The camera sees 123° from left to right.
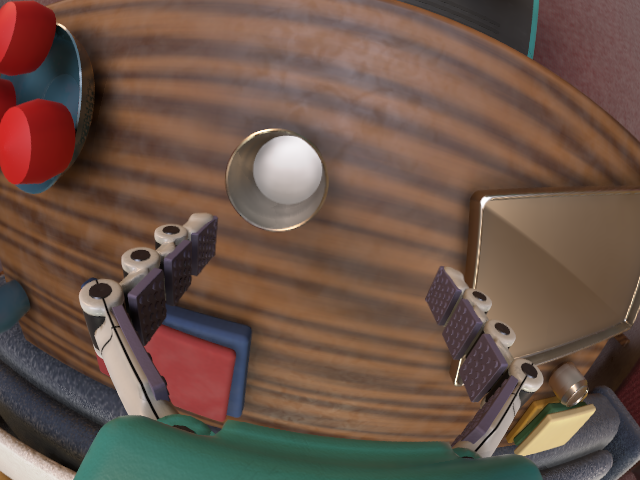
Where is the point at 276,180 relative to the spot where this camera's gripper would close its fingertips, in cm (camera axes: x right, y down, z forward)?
(-5.7, -8.3, 20.5)

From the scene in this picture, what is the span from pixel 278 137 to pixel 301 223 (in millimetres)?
120

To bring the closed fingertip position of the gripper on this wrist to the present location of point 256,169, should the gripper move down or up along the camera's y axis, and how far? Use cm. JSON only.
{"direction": "up", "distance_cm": 9.6}

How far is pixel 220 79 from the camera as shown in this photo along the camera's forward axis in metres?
0.32

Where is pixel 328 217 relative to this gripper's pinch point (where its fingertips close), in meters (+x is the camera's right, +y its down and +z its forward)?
(0.007, -0.039, 0.229)

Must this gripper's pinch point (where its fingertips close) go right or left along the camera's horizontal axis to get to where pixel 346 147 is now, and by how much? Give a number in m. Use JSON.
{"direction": "right", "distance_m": 0.028}

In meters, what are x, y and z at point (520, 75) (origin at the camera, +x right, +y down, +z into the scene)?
(0.271, -0.223, 0.295)

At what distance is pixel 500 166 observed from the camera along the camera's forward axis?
0.34 m

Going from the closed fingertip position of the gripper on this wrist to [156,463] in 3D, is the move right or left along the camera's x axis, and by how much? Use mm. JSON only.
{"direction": "left", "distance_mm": 26}

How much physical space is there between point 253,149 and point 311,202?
0.09 meters

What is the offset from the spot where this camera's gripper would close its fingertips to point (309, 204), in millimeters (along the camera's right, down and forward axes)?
(-16, -50, 178)

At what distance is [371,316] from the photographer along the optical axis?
43.0cm

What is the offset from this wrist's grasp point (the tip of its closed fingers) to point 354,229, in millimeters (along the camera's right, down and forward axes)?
(40, -24, 233)

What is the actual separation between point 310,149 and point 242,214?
117 millimetres

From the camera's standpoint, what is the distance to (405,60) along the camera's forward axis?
30.3 centimetres

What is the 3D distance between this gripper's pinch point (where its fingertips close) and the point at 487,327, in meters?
0.08

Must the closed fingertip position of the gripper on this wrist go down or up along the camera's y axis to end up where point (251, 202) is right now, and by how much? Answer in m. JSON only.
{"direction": "up", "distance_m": 0.052}

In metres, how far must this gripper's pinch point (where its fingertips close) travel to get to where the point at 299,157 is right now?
0.22

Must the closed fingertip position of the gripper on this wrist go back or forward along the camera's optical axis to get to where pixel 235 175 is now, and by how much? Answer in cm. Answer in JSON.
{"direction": "forward", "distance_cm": 14.3}

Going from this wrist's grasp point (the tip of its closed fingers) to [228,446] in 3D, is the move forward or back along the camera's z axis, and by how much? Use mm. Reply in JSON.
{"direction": "back", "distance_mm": 113}
